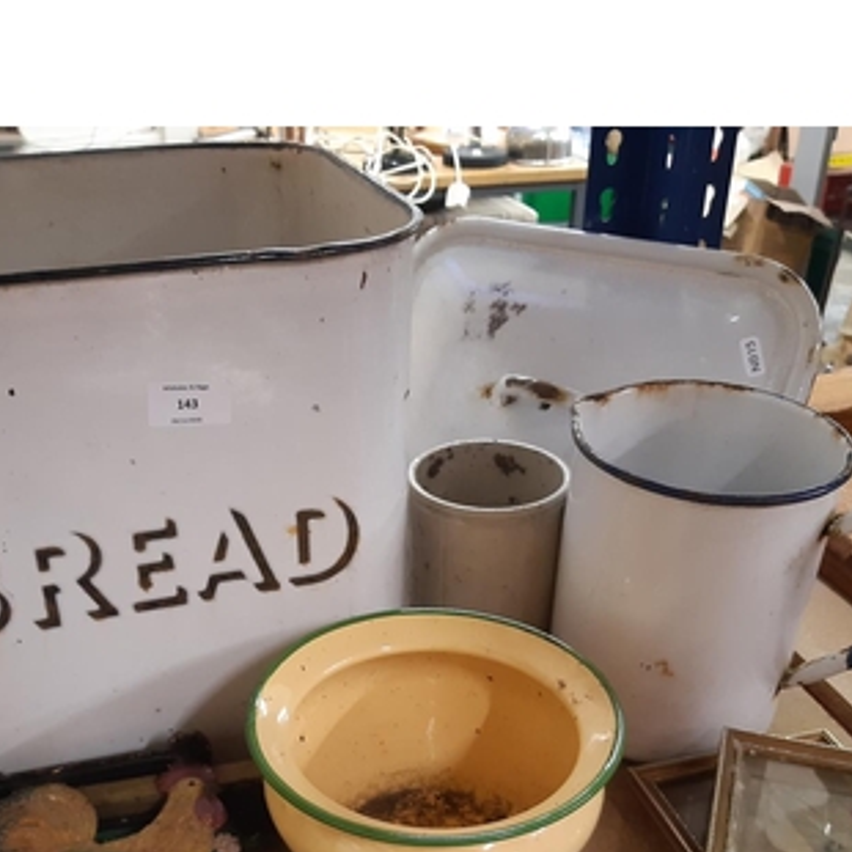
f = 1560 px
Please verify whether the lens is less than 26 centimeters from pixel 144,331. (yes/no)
no
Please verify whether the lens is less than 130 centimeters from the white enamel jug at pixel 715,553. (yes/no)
yes
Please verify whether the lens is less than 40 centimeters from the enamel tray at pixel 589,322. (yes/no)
no
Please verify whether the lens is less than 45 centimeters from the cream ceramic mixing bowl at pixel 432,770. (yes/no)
no
